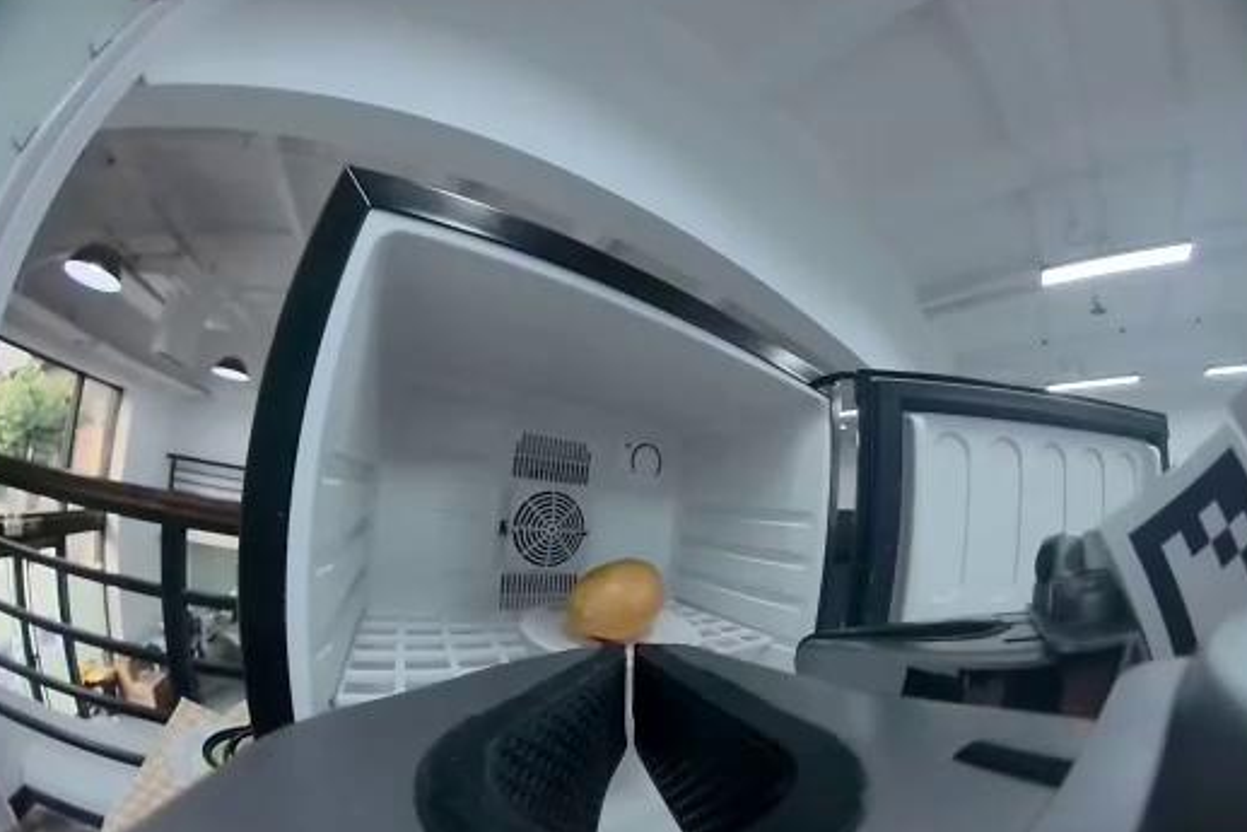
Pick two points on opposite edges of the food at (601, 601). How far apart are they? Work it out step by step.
True size ≈ 7.7 cm
Endpoints: (568, 601), (662, 601)
Size in the image = 662 - 568 = 94 px
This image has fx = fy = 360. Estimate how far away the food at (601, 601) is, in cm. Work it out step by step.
Distance = focal length * true size / size in the image = 360 * 7.7 / 94 = 29.5 cm
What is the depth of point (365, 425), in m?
0.21
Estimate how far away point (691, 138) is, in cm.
135.1
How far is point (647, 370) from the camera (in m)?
0.28
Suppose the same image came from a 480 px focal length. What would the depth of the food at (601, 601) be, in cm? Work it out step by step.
Distance = focal length * true size / size in the image = 480 * 7.7 / 94 = 39.3 cm
